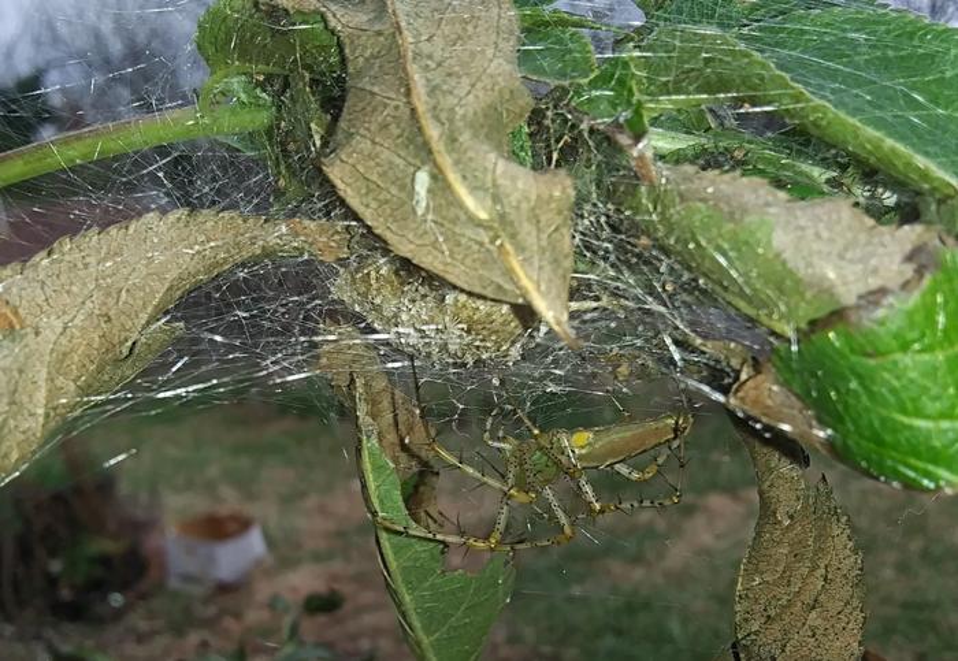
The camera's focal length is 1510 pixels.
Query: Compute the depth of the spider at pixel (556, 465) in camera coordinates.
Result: 25.1 cm
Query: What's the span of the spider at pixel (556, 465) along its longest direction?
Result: 5.3 cm
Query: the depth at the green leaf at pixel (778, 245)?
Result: 17.8 cm
